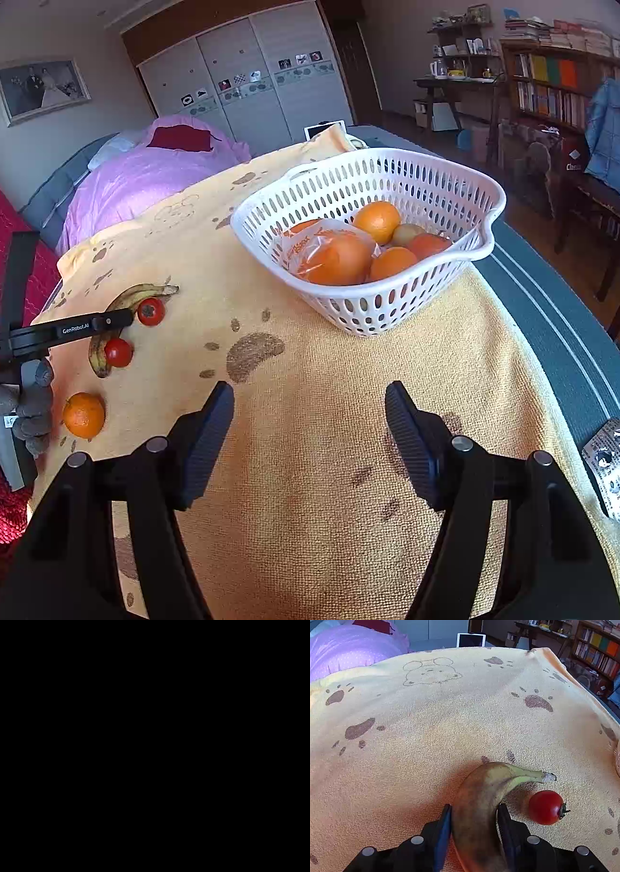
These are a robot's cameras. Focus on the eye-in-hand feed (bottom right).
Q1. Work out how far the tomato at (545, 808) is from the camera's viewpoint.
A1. approx. 10.7 cm

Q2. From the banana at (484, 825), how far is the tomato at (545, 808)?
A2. approx. 4.9 cm

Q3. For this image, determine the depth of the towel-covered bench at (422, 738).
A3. approx. 16.2 cm

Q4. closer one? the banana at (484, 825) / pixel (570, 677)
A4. the banana at (484, 825)

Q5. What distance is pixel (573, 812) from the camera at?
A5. approx. 12.6 cm

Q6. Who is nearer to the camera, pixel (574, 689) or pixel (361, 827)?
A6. pixel (361, 827)

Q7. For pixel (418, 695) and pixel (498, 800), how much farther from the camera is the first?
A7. approx. 10.9 cm

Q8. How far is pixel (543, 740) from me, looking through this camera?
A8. approx. 18.0 cm

